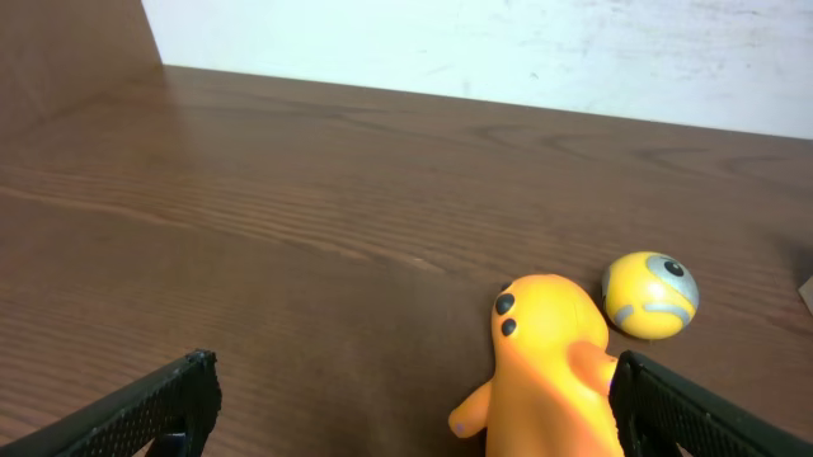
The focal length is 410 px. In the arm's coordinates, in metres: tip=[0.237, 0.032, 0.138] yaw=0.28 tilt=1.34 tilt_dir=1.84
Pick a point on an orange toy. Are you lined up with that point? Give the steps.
Orange toy: at (540, 405)
Going straight down, the gripper lands: below the image
Gap right in the image ~ 0.064 m
Gap up in the image ~ 0.043 m
Image right, in the arm's axes = (cos(yaw), sin(yaw)) = (cos(0.28), sin(0.28)) = (0.961, 0.276)
Image up, in the arm's axes = (-sin(yaw), cos(yaw)) = (-0.276, 0.961)
Move = gap right * image right + gap up * image up = 0.064 * (0.961, 0.276) + 0.043 * (-0.276, 0.961) = (0.050, 0.059) m
New position = tip + move = (0.237, 0.032) + (0.050, 0.059) = (0.287, 0.091) m
Distance to move = sqrt(0.050**2 + 0.059**2) = 0.077 m
Lined up (within 0.02 m)? 0.077 >= 0.02, so no
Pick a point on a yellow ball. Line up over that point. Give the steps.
Yellow ball: at (648, 283)
Going straight down, the gripper lands: below the image
Gap right in the image ~ 0.152 m
Gap up in the image ~ 0.125 m
Image right, in the arm's axes = (cos(yaw), sin(yaw)) = (cos(0.28), sin(0.28)) = (0.961, 0.276)
Image up, in the arm's axes = (-sin(yaw), cos(yaw)) = (-0.276, 0.961)
Move = gap right * image right + gap up * image up = 0.152 * (0.961, 0.276) + 0.125 * (-0.276, 0.961) = (0.112, 0.162) m
New position = tip + move = (0.237, 0.032) + (0.112, 0.162) = (0.349, 0.194) m
Distance to move = sqrt(0.112**2 + 0.162**2) = 0.197 m
Lined up before moving (within 0.02 m)? 0.197 >= 0.02, so no
